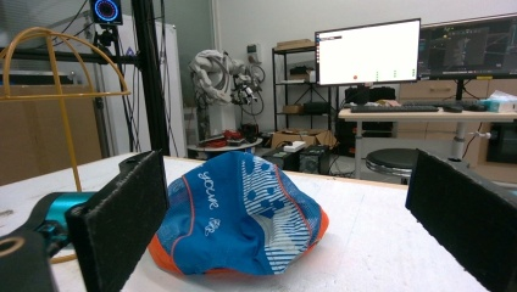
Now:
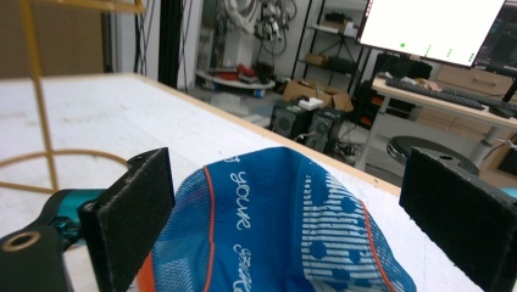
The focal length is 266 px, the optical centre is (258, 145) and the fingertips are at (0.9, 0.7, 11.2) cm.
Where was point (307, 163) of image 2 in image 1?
[242, 155]
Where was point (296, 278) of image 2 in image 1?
[244, 218]
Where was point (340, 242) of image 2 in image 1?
[262, 186]
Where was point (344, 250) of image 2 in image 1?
[264, 189]
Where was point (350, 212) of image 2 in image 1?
[266, 169]
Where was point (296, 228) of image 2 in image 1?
[240, 190]
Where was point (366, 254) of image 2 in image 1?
[277, 188]
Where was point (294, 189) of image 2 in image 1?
[237, 170]
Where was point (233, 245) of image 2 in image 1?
[208, 217]
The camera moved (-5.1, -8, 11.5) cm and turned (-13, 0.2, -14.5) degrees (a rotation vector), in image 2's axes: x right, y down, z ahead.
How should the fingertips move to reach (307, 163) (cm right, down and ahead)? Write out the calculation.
In image 1: (242, 155)
Lens distortion: small
Without the rotation = (242, 155) rotated by (13, -0.2, 14.5) degrees = (246, 90)
Parallax in y = 90 - 163 = -73 px
Pixels from centre = 90 - 145 = -55 px
Depth = (focal length * move down - pixels from centre * move ahead) / parallax = (266 * (-8) - (-55) * 11.5) / (-73) = (-2128 - (-632.5)) / (-73) = -1495.5 / (-73) = 20.5 cm
Right of the camera = (x - centre x) * depth / focal length = (307 - 258) * 20.5 / 266 = 3.8 cm
Down from the camera = (y - centre y) * depth / focal length = (163 - 145) * 20.5 / 266 = 1.4 cm
From the fingertips = (right, down, depth) - fingertips = (3.8, 1.4, 20.5) - (0.9, 0.7, 11.2) = (2.9, 0.7, 9.3) cm
Between the fingers? no
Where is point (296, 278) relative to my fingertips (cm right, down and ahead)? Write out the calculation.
In image 1: (244, 218)
Lens distortion: small
Without the rotation = (244, 218) rotated by (13, -0.2, 14.5) degrees = (234, 151)
Parallax in y = 151 - 278 = -127 px
Pixels from centre = 151 - 145 = 6 px
Depth = (focal length * move down - pixels from centre * move ahead) / parallax = (266 * (-8) - 6 * 11.5) / (-127) = (-2128 - 69) / (-127) = -2197 / (-127) = 17.3 cm
Right of the camera = (x - centre x) * depth / focal length = (296 - 258) * 17.3 / 266 = 2.5 cm
Down from the camera = (y - centre y) * depth / focal length = (278 - 145) * 17.3 / 266 = 8.7 cm
From the fingertips = (right, down, depth) - fingertips = (2.5, 8.7, 17.3) - (0.9, 0.7, 11.2) = (1.6, 8.0, 6.1) cm
Between the fingers? no
